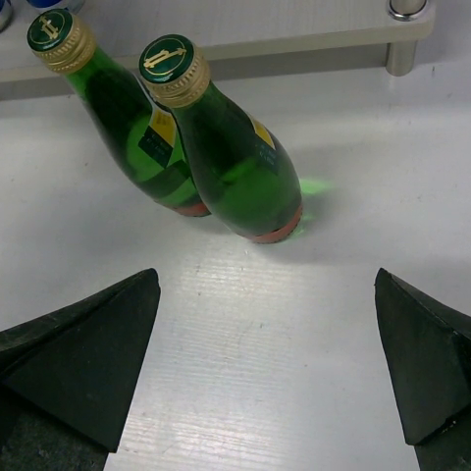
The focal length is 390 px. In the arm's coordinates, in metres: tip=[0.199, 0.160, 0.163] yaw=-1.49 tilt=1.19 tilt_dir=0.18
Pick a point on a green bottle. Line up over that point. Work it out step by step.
Green bottle: at (243, 172)
Spot straight below the gripper: (320, 318)
Error right in the image ≈ -0.026 m
Error up in the image ≈ 0.071 m
Image right, in the arm's axes = (cos(yaw), sin(yaw)) = (cos(-1.49), sin(-1.49)) = (0.081, -0.997)
Image up, in the arm's axes = (-sin(yaw), cos(yaw)) = (0.997, 0.081)
Move = error right × image right + error up × image up = -0.026 × (0.081, -0.997) + 0.071 × (0.997, 0.081) = (0.069, 0.032) m
Goal = tip + move = (0.199, 0.160) + (0.069, 0.032) = (0.268, 0.192) m
Distance to move = √(0.069² + 0.032²) = 0.076 m
Lined up already (within 0.02 m)? 0.076 ≥ 0.02, so no
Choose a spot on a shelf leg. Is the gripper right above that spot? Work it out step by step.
Shelf leg: at (400, 53)
Spot straight below the gripper: (320, 318)
Error right in the image ≈ 0.077 m
Error up in the image ≈ 0.216 m
Image right, in the arm's axes = (cos(yaw), sin(yaw)) = (cos(-1.49), sin(-1.49)) = (0.081, -0.997)
Image up, in the arm's axes = (-sin(yaw), cos(yaw)) = (0.997, 0.081)
Move = error right × image right + error up × image up = 0.077 × (0.081, -0.997) + 0.216 × (0.997, 0.081) = (0.222, -0.059) m
Goal = tip + move = (0.199, 0.160) + (0.222, -0.059) = (0.421, 0.101) m
Distance to move = √(0.222² + (-0.059)²) = 0.230 m
Lined up (within 0.02 m)? 0.230 ≥ 0.02, so no
